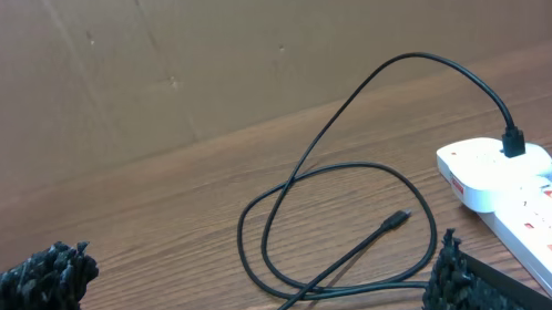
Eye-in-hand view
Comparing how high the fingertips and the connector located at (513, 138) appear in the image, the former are lower.
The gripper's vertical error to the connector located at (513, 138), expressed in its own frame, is 4.8 centimetres down.
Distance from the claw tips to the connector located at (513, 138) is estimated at 26.9 centimetres.
